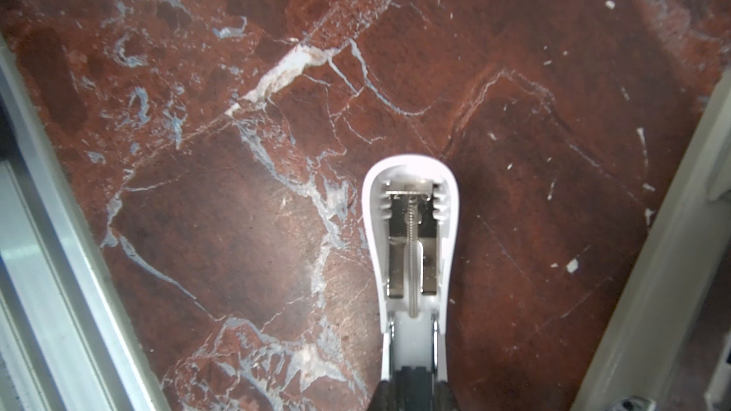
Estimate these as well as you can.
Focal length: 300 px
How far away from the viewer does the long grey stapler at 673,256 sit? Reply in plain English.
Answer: The camera is 0.106 m from the long grey stapler at 673,256.
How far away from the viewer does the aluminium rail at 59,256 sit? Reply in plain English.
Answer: The camera is 0.136 m from the aluminium rail at 59,256.
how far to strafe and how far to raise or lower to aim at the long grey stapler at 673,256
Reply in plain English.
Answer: Shift 0.096 m right and 0.030 m up.
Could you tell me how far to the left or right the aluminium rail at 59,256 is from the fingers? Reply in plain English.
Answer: For the aluminium rail at 59,256: 0.160 m left.
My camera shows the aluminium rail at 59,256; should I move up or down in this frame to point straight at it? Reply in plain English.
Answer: Up, toward the aluminium rail at 59,256.
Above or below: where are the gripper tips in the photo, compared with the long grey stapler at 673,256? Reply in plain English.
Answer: In the photo, the gripper tips are below the long grey stapler at 673,256.
